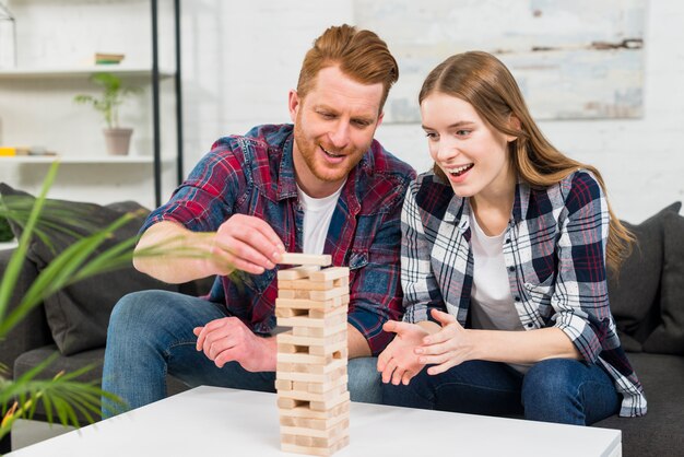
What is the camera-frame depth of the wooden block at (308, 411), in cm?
181.0
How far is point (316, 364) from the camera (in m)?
1.811
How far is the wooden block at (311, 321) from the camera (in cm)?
180.5
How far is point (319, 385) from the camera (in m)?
1.807
